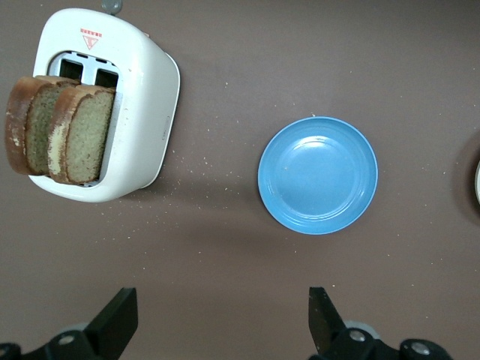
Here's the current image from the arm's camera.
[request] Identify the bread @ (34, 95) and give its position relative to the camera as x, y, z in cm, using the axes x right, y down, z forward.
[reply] -19.4, -8.2, 26.8
